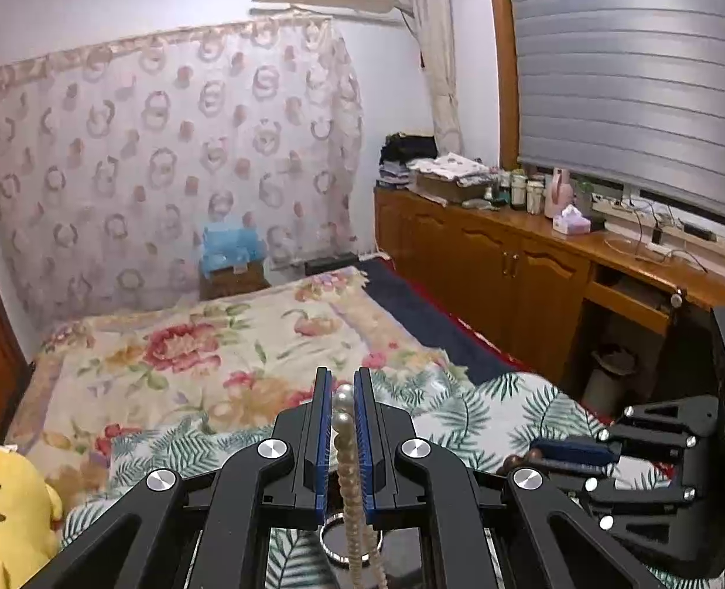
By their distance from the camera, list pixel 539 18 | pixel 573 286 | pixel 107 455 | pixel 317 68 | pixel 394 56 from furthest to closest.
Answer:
pixel 394 56 → pixel 317 68 → pixel 539 18 → pixel 573 286 → pixel 107 455

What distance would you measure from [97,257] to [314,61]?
1.685 metres

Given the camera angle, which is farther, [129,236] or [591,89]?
[129,236]

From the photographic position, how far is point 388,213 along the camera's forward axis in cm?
225.1

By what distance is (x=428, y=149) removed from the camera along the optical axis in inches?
81.90

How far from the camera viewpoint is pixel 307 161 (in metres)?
2.014

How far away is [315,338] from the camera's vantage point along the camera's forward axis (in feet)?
3.715

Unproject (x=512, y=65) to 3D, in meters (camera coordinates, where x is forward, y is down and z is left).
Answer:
(1.576, -1.259, -0.853)

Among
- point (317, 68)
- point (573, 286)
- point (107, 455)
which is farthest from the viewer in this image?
point (317, 68)

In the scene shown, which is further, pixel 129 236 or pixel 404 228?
pixel 404 228

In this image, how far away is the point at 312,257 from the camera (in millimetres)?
2232

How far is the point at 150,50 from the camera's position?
133.6 cm

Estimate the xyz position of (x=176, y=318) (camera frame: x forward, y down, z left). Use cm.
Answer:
(121.8, 9.1, 69.2)

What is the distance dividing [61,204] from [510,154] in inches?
98.46

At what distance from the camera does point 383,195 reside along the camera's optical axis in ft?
7.366

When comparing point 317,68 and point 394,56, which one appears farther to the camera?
point 394,56

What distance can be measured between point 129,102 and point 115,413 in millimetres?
1587

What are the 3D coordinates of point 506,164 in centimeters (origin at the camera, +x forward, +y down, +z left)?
(182.9, -72.9, -82.4)

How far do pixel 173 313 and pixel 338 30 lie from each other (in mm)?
1876

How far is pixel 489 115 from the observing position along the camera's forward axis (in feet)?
5.953

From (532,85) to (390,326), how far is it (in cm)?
152.5

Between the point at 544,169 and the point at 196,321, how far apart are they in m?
1.866

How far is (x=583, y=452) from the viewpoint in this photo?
171 millimetres
